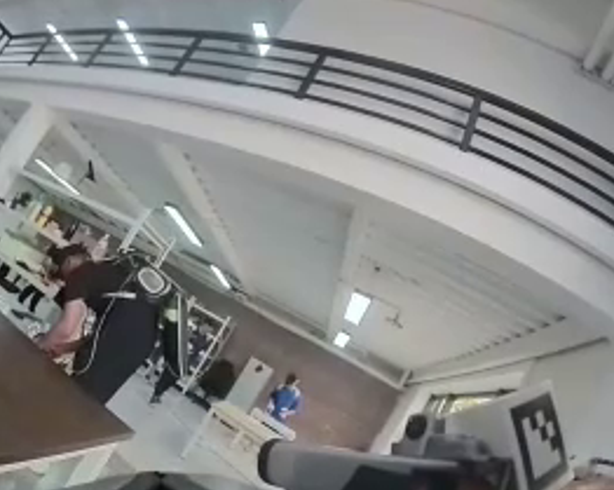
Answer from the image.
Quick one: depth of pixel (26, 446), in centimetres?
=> 41.9
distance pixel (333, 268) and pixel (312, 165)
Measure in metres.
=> 2.387
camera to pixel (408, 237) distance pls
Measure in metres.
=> 3.287
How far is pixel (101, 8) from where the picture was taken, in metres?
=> 5.575
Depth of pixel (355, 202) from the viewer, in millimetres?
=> 2604
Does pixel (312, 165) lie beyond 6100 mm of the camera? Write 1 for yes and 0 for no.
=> 0
